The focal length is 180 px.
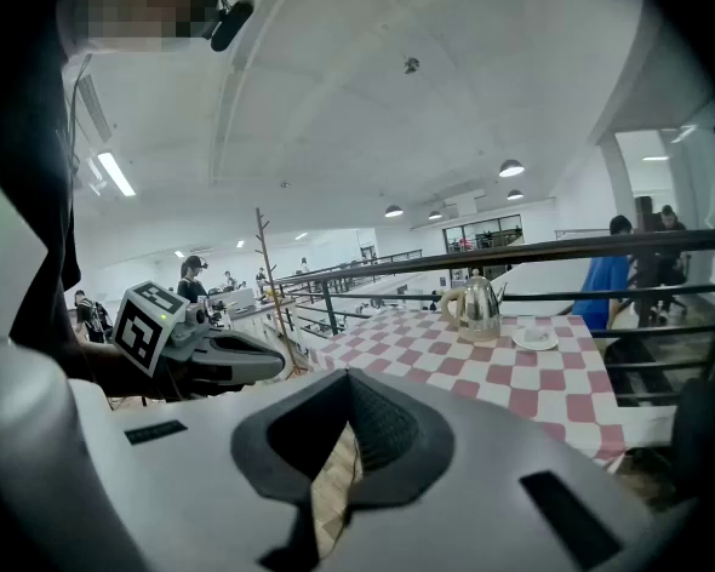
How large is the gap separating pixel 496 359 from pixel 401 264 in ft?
2.532

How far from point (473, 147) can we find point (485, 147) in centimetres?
29.7

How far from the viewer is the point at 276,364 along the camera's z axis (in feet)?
0.636

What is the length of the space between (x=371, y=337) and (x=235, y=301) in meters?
2.211

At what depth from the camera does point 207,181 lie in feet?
9.298

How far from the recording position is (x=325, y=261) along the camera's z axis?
5.709 metres

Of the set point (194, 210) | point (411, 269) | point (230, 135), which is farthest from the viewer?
point (194, 210)

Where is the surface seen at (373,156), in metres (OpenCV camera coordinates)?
(0.400, -3.006, 3.729)

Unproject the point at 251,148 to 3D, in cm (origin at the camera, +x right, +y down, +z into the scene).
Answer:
(-196.9, -257.8, 262.4)

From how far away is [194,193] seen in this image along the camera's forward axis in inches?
116.22

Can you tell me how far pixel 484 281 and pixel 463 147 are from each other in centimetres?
465.5

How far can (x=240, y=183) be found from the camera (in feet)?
10.907

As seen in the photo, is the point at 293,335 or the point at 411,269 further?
the point at 293,335

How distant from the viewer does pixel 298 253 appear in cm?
549.6

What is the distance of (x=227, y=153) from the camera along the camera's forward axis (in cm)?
248.1

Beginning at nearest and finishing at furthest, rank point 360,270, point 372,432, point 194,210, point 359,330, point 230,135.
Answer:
point 372,432 → point 359,330 → point 360,270 → point 230,135 → point 194,210

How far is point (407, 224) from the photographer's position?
6.333 meters

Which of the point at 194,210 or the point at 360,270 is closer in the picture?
the point at 360,270

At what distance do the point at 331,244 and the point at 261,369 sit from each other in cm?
588.5

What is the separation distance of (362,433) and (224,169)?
14.999ft

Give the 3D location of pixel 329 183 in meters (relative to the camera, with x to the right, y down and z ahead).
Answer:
(-0.737, -2.698, 4.397)

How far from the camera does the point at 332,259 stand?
5785 mm
